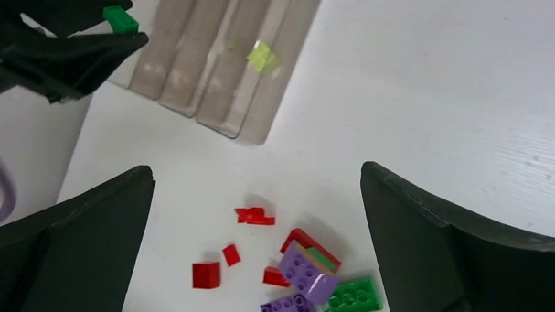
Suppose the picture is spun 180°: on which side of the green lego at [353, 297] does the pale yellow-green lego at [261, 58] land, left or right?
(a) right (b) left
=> a
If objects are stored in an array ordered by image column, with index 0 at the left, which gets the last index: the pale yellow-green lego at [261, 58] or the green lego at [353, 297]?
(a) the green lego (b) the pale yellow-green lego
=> a
